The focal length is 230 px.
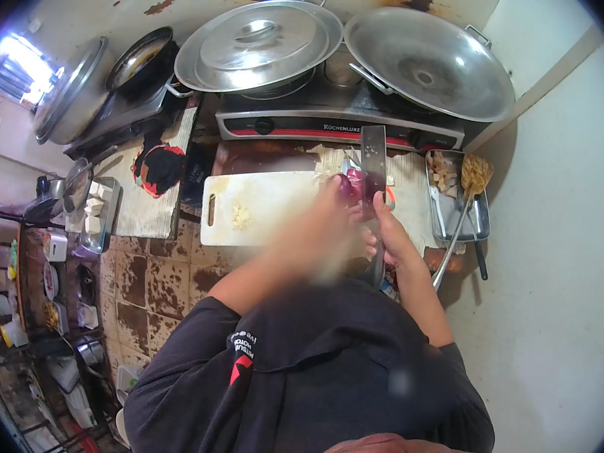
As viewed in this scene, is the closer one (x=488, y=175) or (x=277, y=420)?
(x=277, y=420)

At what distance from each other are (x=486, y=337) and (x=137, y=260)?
212.1 centimetres

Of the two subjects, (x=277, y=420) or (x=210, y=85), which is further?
(x=210, y=85)

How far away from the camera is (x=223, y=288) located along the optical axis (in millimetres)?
334

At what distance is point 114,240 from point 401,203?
2.157 m

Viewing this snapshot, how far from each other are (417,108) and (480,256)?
0.427 m

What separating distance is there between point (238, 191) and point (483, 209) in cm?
71.1

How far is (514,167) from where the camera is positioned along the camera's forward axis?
17.96 inches

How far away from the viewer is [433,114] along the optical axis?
515 mm

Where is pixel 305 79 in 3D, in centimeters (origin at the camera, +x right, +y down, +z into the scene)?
(0.8, -41.6, 56.2)

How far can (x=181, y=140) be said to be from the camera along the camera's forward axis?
605 millimetres

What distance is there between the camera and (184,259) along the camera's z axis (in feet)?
4.566

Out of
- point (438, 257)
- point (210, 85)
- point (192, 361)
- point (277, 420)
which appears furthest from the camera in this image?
point (438, 257)

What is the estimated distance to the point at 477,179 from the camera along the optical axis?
526 millimetres

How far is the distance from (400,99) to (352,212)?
1.263ft

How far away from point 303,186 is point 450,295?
2.365ft

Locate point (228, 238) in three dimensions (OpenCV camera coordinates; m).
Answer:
(-0.201, 0.031, 0.611)

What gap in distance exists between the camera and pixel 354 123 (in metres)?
0.565

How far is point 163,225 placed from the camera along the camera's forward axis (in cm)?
57.2

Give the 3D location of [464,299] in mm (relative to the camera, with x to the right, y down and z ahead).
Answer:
(606, 267, 679)

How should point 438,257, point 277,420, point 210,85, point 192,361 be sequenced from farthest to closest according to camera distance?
point 438,257
point 210,85
point 192,361
point 277,420

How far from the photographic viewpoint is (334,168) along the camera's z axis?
60.7 cm
